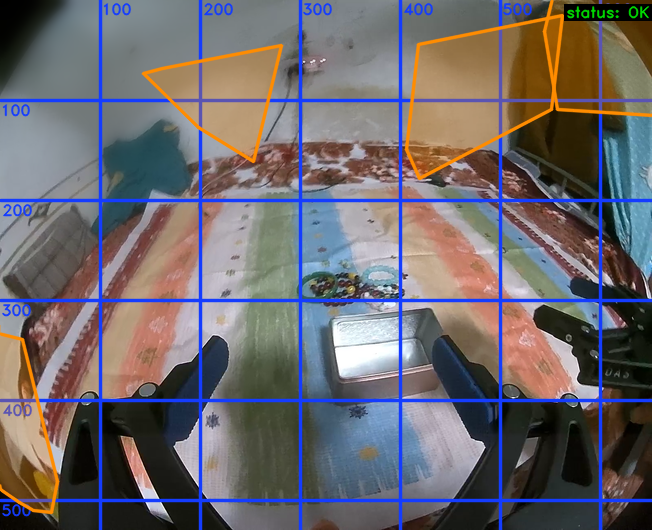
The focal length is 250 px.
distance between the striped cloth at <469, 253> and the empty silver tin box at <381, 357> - 36.4 cm.
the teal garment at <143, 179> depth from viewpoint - 68.8 cm.
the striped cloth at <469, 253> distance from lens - 53.2 cm.
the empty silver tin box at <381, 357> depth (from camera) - 33.3 cm.
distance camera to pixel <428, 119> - 99.4 cm.
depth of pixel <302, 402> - 27.9 cm.
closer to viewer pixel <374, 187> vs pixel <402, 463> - Pixel <402, 463>.
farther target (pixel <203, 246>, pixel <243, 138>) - Pixel <243, 138>.
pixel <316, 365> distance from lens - 32.3 cm.
